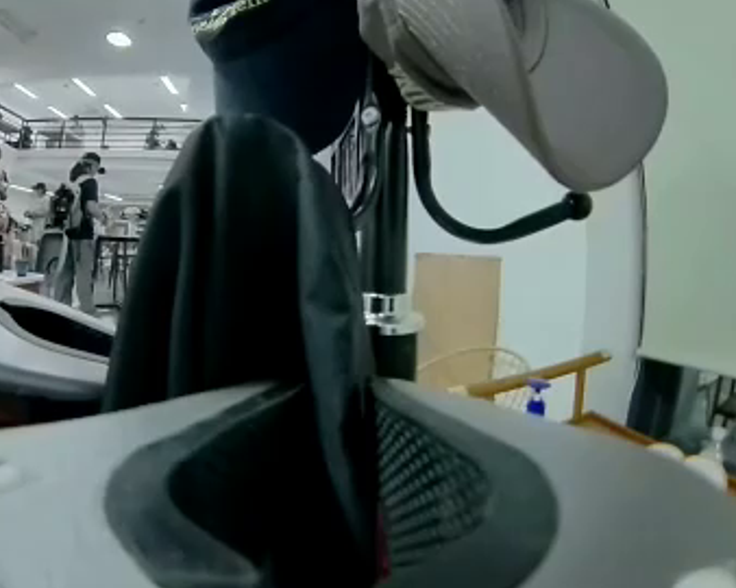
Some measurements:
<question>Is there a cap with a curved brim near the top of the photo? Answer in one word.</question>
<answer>Yes</answer>
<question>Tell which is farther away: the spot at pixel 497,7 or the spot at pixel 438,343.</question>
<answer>the spot at pixel 438,343</answer>
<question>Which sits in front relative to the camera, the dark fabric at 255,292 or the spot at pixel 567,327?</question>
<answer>the dark fabric at 255,292</answer>
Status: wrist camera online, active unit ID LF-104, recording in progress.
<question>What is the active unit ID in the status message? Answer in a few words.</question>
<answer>LF-104</answer>
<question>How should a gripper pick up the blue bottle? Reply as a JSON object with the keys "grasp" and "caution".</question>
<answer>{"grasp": "close gently around the body of the bottle and keep it upright", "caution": "avoid pressing the top, as it may dispense liquid"}</answer>
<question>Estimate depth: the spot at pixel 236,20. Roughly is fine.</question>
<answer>5 inches</answer>
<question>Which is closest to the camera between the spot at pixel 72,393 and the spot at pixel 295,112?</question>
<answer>the spot at pixel 72,393</answer>
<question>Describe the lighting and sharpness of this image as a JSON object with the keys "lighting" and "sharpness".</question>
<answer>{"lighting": "bright indoor light with ceiling lights visible", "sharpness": "somewhat soft, with little fine detail"}</answer>
